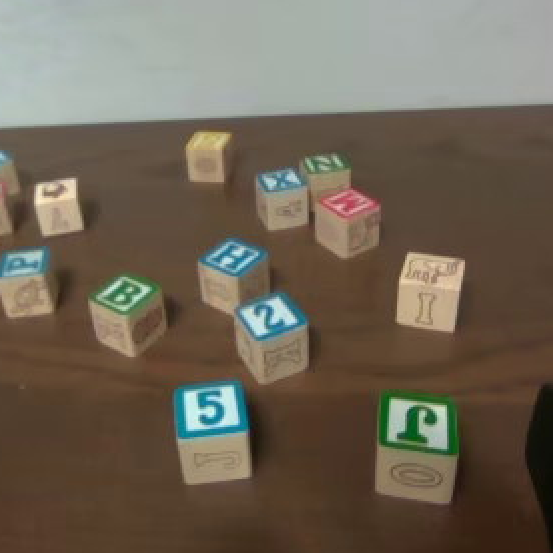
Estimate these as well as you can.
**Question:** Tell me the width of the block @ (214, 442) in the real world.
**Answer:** I'd estimate 1.2 in.

